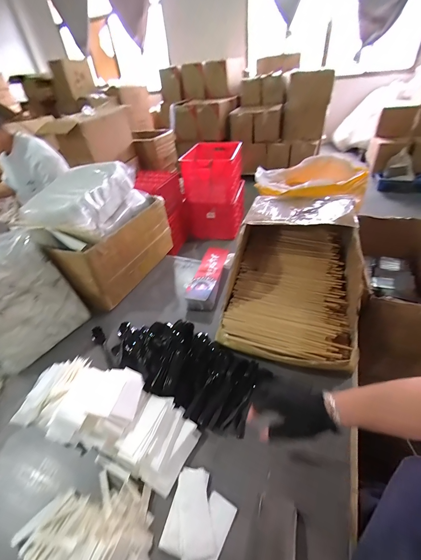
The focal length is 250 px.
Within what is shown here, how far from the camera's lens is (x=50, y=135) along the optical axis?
1600mm

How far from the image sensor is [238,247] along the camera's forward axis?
0.651 meters

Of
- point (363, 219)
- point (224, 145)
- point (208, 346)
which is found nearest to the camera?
point (208, 346)

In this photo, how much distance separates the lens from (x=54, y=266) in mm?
674

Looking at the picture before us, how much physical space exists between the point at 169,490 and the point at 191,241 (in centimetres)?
207.2

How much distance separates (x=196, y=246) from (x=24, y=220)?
5.347ft

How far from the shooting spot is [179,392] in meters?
0.506

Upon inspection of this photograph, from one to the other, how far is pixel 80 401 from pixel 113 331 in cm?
25.2

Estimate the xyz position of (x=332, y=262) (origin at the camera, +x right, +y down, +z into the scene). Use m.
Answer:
(0.345, -0.049, 0.701)

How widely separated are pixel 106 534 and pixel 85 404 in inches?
7.17

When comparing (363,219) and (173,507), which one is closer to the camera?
(173,507)

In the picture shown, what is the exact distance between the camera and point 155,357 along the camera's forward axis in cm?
53.5

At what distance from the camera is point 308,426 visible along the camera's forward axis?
0.390 meters

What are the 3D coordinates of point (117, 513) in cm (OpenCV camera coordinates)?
(-14.3, 35.7, 38.0)

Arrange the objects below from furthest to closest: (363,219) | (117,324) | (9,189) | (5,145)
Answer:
(9,189) → (5,145) → (363,219) → (117,324)

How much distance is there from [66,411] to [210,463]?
26.5cm

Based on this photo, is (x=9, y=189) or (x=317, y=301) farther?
(x=9, y=189)

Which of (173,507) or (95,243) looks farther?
(95,243)

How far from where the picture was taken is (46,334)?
66.0 centimetres

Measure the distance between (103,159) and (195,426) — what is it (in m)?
1.903

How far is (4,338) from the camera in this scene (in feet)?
1.952

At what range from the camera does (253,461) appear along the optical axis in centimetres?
43.9

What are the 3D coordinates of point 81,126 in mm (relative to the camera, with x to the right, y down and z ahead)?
(-854, -1018, 1651)
